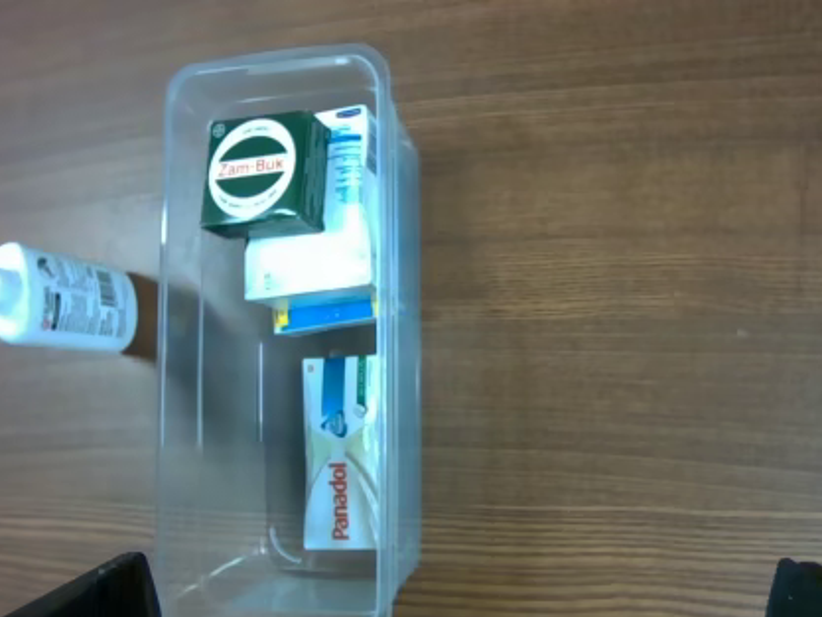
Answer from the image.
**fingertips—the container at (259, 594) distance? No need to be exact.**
341 millimetres

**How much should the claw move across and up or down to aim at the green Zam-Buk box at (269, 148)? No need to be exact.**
left by 115 millimetres; up by 29 millimetres

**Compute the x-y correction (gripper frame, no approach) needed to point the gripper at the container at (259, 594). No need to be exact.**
left by 135 millimetres; down by 224 millimetres

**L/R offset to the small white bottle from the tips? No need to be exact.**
left by 262 millimetres

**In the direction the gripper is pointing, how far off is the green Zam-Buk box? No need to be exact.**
286 millimetres

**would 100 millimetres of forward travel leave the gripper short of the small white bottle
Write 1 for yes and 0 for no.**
1

